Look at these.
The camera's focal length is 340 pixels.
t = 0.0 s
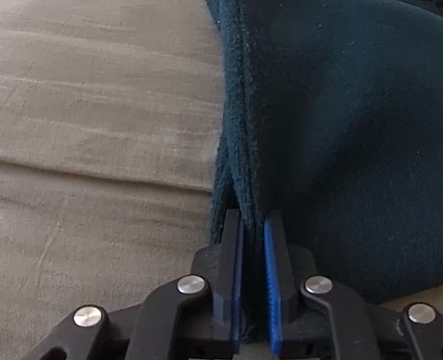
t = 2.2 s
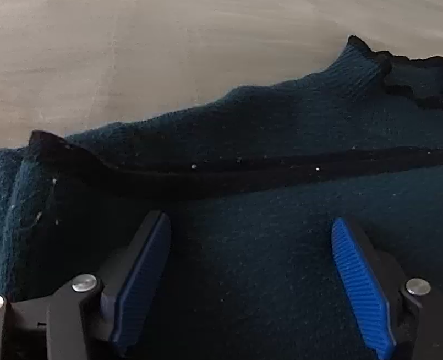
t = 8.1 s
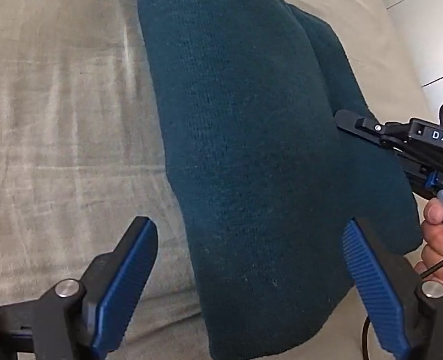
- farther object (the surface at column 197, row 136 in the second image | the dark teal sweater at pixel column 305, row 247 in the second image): the surface at column 197, row 136 in the second image
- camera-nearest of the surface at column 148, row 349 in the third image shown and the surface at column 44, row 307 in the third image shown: the surface at column 44, row 307 in the third image shown
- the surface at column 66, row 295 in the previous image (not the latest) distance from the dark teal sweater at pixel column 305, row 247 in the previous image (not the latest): 0.08 metres
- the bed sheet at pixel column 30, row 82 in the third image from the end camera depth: 0.14 metres
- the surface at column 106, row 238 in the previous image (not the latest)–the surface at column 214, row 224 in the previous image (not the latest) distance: 0.04 metres
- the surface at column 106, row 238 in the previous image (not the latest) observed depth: 0.11 metres
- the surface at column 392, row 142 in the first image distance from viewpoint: 0.16 metres
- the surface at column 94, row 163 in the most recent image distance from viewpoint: 0.15 metres
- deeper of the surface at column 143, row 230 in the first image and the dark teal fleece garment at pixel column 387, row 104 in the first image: the dark teal fleece garment at pixel column 387, row 104 in the first image
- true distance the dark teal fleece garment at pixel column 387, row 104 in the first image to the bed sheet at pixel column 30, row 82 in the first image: 0.19 metres
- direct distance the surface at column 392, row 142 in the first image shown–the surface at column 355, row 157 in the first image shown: 0.03 metres
